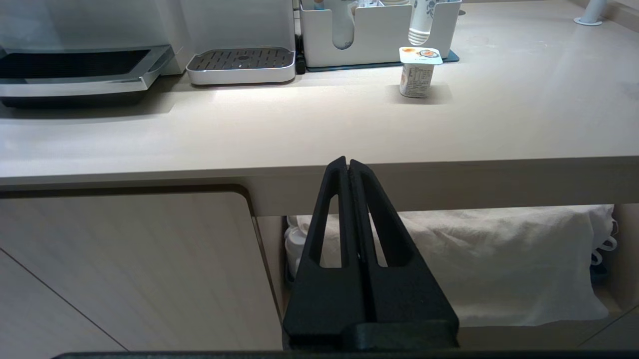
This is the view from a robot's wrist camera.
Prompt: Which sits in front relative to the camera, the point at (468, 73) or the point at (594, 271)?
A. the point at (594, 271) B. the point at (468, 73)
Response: B

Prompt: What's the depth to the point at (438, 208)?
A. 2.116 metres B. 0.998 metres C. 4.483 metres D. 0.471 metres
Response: D

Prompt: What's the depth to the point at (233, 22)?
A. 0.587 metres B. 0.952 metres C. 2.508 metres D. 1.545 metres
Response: A

